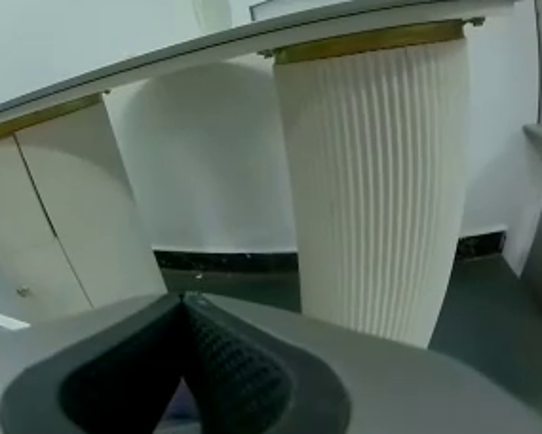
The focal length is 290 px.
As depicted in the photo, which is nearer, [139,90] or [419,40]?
[419,40]

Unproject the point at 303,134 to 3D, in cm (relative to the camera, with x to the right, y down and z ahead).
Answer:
(4.7, -11.1, 39.3)

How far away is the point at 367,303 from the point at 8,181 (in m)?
0.659

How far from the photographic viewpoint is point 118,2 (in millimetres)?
618

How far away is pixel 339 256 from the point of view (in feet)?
1.485

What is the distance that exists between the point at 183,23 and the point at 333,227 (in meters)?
0.672

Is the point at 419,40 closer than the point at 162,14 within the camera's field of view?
Yes

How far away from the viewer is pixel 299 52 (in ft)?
1.082

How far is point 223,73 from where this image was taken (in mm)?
736

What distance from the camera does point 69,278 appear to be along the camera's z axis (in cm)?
52.6

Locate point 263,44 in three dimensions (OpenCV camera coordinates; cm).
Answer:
(0.0, -16.6, 25.4)

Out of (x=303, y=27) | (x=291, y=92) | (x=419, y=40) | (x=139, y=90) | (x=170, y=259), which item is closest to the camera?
(x=303, y=27)

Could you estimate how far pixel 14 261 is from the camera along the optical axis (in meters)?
0.458

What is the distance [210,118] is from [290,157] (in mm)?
444

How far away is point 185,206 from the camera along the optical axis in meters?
0.970

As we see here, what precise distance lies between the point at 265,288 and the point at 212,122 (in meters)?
0.586

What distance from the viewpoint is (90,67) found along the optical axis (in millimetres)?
723

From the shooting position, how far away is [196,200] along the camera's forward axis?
956mm

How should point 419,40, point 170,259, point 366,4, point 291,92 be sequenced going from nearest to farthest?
point 366,4, point 419,40, point 291,92, point 170,259

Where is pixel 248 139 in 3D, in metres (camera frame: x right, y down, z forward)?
(-0.062, -0.225, 0.835)

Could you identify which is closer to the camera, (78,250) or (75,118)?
(75,118)

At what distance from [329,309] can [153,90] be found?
74.5cm

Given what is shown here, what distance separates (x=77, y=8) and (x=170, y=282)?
41.05 inches
